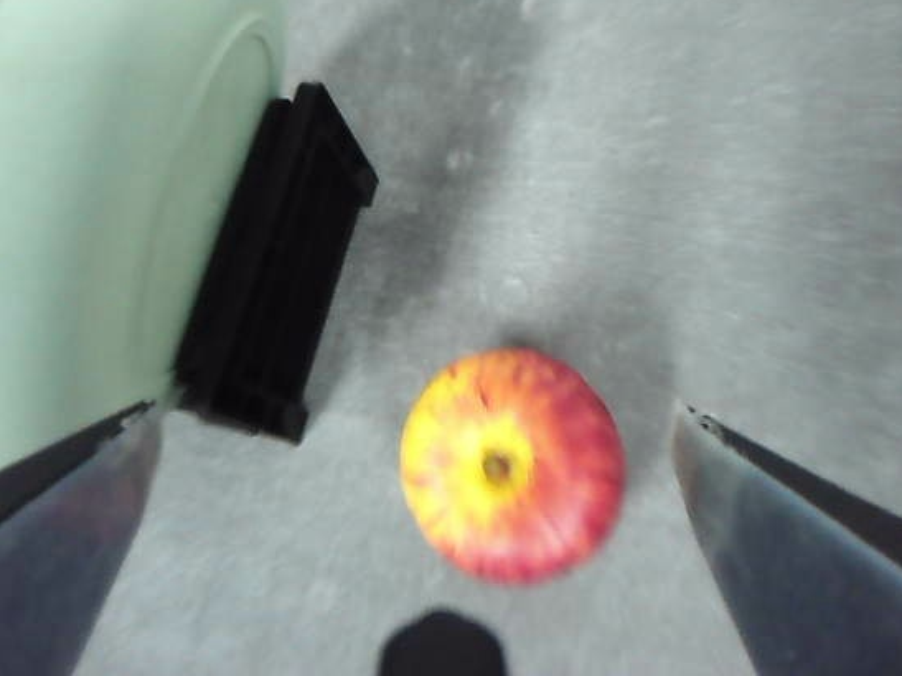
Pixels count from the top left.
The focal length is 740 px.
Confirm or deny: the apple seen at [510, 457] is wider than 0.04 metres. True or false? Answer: True.
